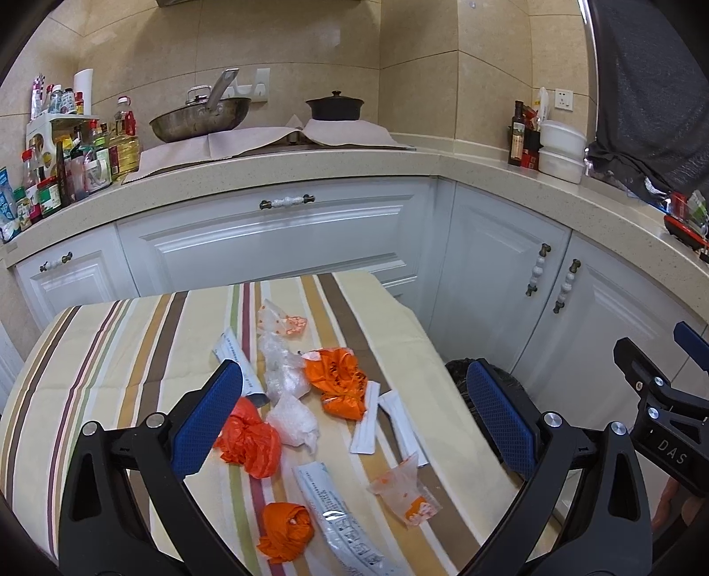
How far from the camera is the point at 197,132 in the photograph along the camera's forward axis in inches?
21.13

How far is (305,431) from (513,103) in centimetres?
115.4

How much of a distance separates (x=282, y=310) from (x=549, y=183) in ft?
1.751

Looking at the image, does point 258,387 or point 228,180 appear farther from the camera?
point 228,180

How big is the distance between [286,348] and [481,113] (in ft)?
2.966

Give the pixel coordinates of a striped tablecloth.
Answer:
(111, 355)

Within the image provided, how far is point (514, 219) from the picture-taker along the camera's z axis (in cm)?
50.8

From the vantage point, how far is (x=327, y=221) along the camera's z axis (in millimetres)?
622

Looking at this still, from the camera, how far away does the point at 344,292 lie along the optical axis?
1.539ft

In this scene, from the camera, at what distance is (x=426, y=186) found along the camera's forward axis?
688 millimetres

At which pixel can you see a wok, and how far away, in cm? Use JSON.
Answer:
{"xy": [200, 120], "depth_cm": 50.9}

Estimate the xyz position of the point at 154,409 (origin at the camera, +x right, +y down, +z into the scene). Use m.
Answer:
(-0.242, 0.148, 0.238)

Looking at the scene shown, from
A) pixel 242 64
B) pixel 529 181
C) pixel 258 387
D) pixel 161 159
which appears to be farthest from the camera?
pixel 242 64

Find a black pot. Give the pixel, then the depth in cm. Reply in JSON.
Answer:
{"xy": [335, 107], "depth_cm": 70.1}

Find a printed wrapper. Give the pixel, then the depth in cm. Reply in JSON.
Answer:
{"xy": [337, 505], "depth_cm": 16.3}

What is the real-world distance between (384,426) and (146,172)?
2.106ft

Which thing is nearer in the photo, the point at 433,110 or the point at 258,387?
the point at 258,387

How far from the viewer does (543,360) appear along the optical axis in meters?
0.495

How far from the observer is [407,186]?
0.662 metres

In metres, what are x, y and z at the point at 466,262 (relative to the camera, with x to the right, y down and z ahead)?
(0.293, -0.062, 0.680)

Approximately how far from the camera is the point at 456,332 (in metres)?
0.777
